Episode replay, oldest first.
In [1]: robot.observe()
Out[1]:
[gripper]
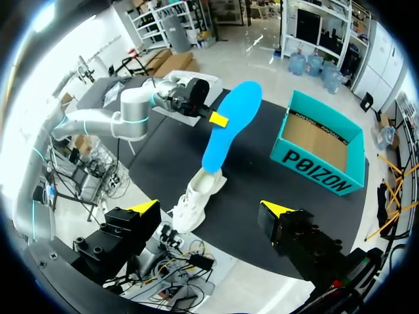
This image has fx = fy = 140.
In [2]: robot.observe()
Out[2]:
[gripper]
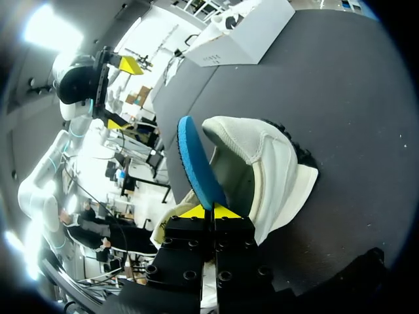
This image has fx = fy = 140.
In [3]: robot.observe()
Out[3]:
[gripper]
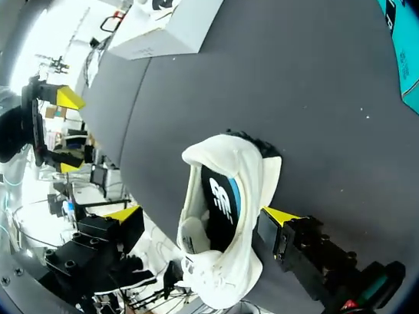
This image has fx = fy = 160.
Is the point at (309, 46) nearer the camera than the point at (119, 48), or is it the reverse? the point at (309, 46)
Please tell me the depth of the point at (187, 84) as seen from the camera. 30.1 centimetres
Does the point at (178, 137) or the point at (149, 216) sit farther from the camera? the point at (149, 216)
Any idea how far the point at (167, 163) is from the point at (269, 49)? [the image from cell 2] 46.1 centimetres
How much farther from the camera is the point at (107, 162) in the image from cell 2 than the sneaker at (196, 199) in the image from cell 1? 350.6 centimetres
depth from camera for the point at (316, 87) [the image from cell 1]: 160.8 centimetres
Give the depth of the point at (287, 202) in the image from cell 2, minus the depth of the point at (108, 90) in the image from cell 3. -45.0 centimetres
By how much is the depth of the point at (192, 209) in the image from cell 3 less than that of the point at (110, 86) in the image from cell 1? 94.2 centimetres
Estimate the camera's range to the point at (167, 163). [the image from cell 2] 46.4 centimetres
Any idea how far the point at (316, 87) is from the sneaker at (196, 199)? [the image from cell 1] 251.4 centimetres
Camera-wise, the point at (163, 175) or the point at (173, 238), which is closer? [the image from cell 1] the point at (163, 175)
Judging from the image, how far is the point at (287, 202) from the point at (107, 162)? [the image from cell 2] 532.5 centimetres
